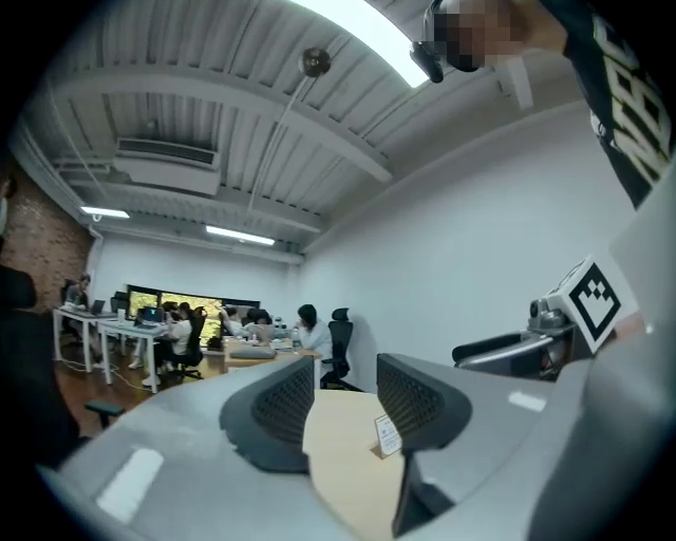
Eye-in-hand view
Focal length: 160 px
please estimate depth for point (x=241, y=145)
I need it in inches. 53.3 inches
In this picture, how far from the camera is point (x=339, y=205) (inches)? 97.6 inches
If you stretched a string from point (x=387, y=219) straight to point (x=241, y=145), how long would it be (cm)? 195.0 centimetres
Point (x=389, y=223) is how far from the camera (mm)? 1789 millimetres
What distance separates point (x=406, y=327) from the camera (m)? 1.469 metres
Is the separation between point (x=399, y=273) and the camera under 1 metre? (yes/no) no
